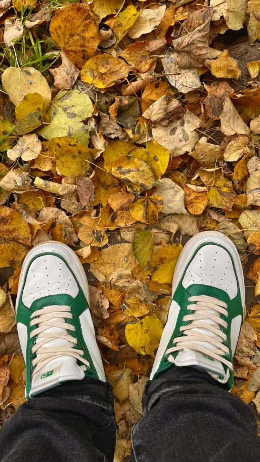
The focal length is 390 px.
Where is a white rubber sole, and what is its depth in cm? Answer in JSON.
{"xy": [192, 250], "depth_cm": 64.0}
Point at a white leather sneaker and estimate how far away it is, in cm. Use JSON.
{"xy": [204, 309], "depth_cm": 63.4}
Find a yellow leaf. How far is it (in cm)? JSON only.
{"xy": [76, 32], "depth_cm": 59.7}
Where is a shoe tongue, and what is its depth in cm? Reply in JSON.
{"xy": [56, 365], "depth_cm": 59.0}
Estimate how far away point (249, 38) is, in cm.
62.9
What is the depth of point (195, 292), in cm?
64.0
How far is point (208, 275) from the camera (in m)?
0.65
